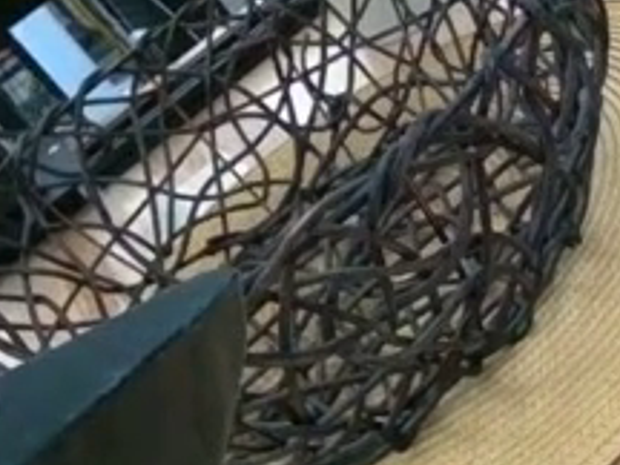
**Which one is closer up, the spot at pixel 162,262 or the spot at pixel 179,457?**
The spot at pixel 179,457 is closer.

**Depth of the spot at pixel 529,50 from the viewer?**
Its depth is about 266 mm.

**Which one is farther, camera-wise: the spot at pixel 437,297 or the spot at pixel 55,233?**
The spot at pixel 55,233 lies farther out.

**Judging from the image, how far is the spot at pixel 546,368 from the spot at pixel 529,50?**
Straight line: 106 mm.

